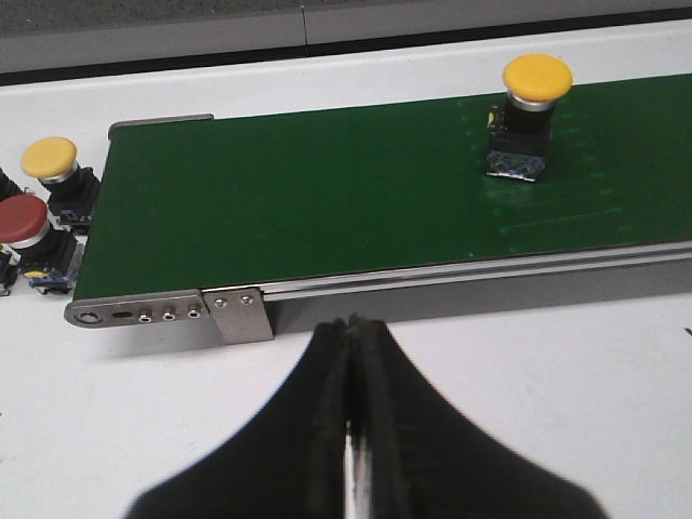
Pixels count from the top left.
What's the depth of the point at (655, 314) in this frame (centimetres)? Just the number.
37.1
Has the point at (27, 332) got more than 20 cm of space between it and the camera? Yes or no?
yes
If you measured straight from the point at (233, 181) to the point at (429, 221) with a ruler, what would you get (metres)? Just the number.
0.137
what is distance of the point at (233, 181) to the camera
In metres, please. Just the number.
0.365
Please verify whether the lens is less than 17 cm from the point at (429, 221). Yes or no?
no
